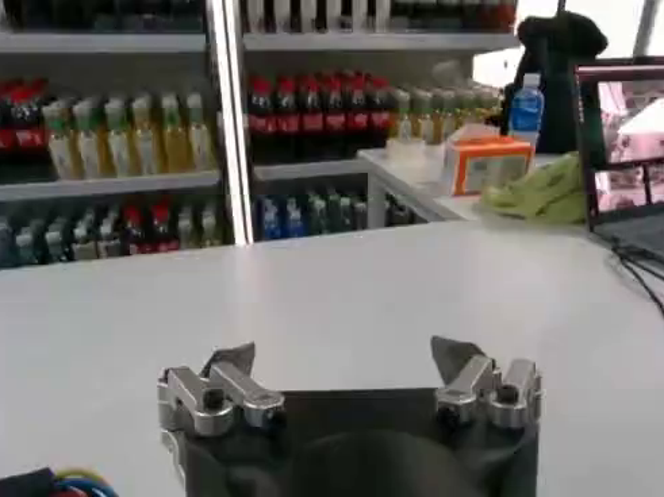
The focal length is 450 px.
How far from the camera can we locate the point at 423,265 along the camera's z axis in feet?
1.824

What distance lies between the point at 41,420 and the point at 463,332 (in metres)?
0.351

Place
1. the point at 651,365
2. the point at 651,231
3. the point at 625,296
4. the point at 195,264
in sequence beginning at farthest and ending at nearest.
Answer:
the point at 651,231 > the point at 195,264 > the point at 625,296 > the point at 651,365

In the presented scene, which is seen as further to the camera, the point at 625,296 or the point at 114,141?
the point at 114,141

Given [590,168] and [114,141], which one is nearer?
[590,168]

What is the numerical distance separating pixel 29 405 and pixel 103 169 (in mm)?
1040

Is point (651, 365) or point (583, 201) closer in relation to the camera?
point (651, 365)

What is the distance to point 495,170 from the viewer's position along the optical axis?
0.823 meters

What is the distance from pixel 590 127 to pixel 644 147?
0.107m

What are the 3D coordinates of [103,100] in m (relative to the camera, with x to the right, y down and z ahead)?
(-0.650, -0.420, 1.276)

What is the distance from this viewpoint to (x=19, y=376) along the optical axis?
363 mm

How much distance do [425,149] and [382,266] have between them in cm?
71.8

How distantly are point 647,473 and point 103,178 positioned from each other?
51.25 inches

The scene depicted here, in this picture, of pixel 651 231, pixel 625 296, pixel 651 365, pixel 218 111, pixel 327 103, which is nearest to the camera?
pixel 651 365

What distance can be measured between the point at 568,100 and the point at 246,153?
33.54 inches

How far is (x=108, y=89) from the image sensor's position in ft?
4.794

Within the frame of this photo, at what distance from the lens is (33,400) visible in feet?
1.104

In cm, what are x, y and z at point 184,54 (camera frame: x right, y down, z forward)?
(-49.1, -64.4, 149.6)

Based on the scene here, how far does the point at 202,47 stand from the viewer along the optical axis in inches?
47.47

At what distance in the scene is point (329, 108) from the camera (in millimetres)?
1336

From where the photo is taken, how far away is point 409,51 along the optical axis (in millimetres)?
1645

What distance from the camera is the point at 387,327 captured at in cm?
43.0

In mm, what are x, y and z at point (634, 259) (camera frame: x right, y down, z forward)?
(379, 14, 553)
